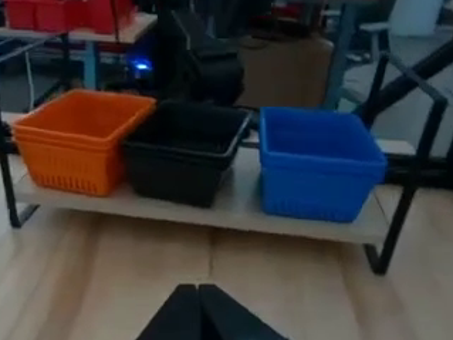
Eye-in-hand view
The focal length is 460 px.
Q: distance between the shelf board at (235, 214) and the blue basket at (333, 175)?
10.3 cm
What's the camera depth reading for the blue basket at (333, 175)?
43.3 cm
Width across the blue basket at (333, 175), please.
11.1 cm
